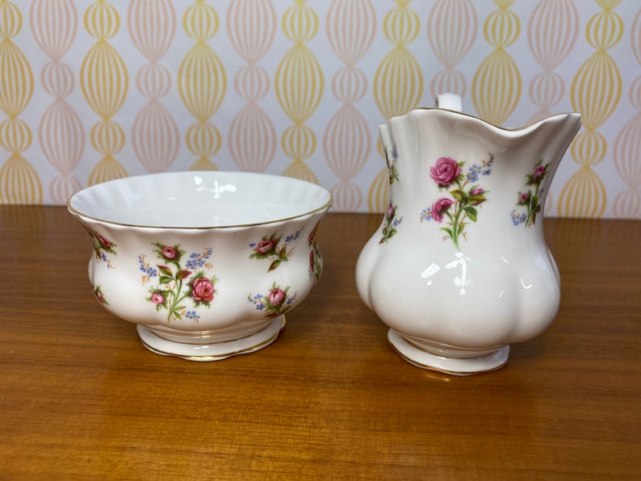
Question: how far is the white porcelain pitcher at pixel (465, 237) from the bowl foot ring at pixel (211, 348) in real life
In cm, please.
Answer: about 11.6 centimeters

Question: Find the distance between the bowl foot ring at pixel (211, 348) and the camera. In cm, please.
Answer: about 37.5 centimeters

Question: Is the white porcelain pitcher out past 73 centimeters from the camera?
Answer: no

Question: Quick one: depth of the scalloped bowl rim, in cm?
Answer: about 45.5 centimeters

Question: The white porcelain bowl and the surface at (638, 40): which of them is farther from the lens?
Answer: the surface at (638, 40)

